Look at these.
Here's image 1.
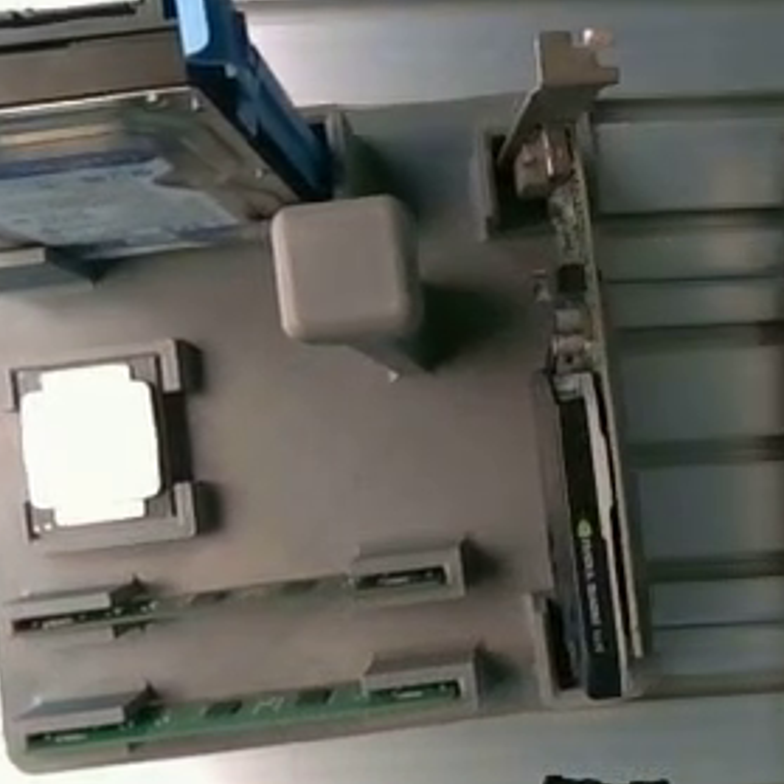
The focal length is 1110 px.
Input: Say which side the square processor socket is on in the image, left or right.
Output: left
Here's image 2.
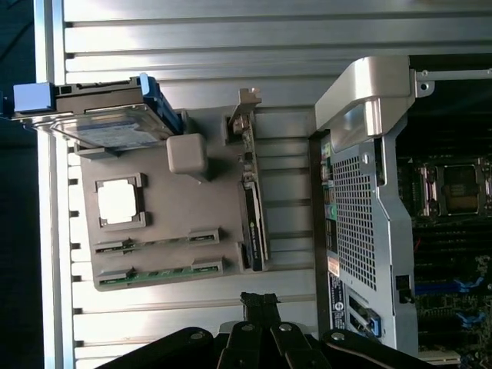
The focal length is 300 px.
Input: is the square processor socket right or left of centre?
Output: left
